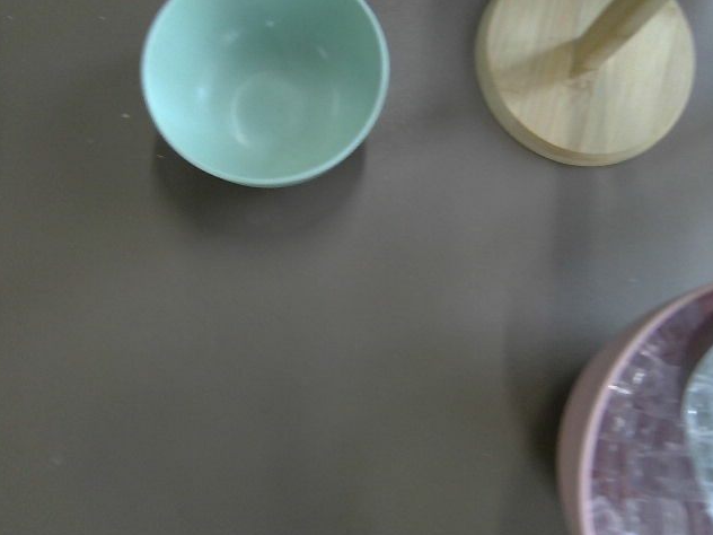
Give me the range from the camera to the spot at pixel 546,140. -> 34.1 centimeters
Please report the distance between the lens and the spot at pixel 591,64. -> 33.9 centimeters
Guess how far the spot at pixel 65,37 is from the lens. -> 34.4 centimeters
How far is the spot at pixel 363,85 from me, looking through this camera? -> 30.9 centimeters
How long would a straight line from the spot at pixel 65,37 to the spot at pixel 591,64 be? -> 34.6 centimeters
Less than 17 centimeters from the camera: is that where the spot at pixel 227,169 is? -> no
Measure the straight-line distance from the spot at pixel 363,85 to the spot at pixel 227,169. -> 9.5 centimeters
